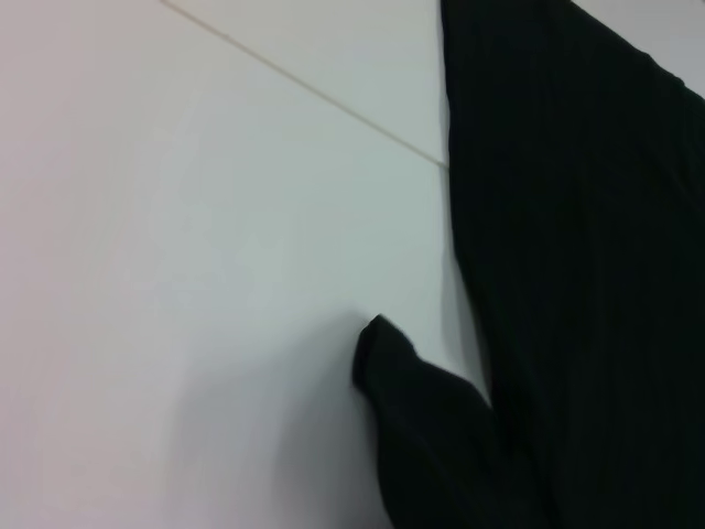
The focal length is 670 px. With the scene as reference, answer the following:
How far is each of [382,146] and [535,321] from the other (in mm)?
115

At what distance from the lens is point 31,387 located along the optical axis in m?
0.191

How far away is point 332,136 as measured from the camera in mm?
316

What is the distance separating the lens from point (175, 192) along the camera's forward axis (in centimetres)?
25.1

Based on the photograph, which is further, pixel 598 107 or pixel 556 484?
pixel 598 107

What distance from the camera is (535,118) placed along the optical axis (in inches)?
16.74

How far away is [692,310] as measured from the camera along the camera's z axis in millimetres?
426

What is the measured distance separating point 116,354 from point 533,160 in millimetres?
276

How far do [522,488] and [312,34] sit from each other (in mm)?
237

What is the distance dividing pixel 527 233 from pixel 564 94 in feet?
0.493

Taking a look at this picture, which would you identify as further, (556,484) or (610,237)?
(610,237)

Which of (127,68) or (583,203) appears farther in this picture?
(583,203)

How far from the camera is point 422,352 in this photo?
28.4 centimetres

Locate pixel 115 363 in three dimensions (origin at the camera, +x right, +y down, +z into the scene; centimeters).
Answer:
(-7.1, 2.9, 20.8)

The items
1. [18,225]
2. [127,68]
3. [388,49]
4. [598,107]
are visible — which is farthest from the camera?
[598,107]

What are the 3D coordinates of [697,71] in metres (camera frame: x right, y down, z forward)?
(0.351, -0.196, 0.673)

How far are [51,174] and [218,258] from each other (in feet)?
0.204

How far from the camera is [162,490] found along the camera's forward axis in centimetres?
19.8

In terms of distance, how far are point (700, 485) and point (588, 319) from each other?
100 millimetres

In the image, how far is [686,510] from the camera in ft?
1.080

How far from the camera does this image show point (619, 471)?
1.020ft

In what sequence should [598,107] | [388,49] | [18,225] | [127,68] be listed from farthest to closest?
[598,107], [388,49], [127,68], [18,225]

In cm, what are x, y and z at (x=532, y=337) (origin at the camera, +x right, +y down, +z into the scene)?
(9.0, 3.3, 32.3)
